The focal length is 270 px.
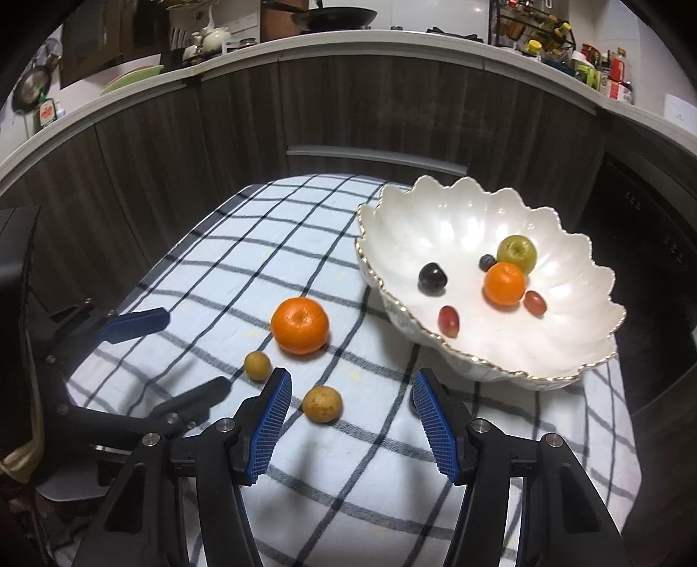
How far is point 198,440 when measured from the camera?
6.5 centimetres

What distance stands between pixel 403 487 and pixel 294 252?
261mm

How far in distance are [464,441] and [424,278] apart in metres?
0.195

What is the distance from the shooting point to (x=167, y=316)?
16.3cm

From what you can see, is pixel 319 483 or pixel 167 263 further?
pixel 167 263

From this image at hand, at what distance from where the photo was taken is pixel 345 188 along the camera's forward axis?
416 mm

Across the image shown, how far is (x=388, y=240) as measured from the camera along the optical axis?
27.4 centimetres

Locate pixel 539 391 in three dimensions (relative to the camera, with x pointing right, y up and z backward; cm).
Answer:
(16.2, -7.8, -18.0)

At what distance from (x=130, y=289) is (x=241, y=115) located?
715 mm

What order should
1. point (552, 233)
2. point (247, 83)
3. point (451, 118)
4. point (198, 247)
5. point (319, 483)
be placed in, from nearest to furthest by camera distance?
1. point (319, 483)
2. point (552, 233)
3. point (198, 247)
4. point (451, 118)
5. point (247, 83)

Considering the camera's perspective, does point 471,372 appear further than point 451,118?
No

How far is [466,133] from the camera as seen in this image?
59.5 centimetres

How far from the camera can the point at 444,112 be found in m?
0.571

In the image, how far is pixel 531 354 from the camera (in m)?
0.196

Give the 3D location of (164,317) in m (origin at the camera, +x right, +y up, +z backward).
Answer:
(-0.137, -0.012, -0.160)

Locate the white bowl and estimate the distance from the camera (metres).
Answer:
[479, 218], 0.312 metres

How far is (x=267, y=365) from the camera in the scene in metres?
0.194

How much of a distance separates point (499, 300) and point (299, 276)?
0.204 metres
